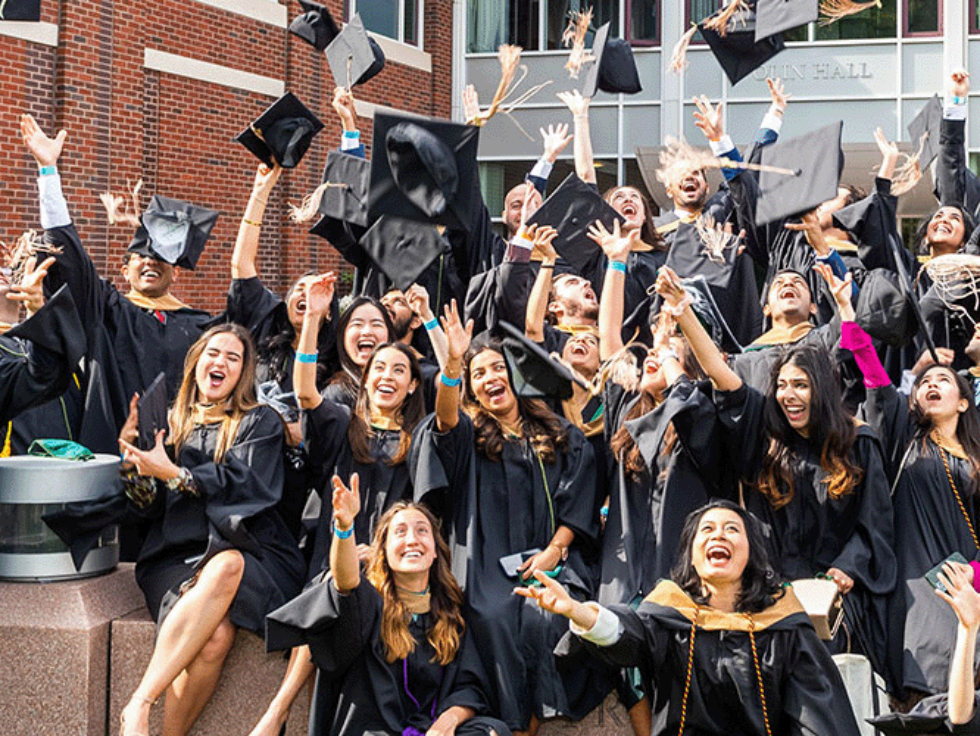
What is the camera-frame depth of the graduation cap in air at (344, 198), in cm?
739.8
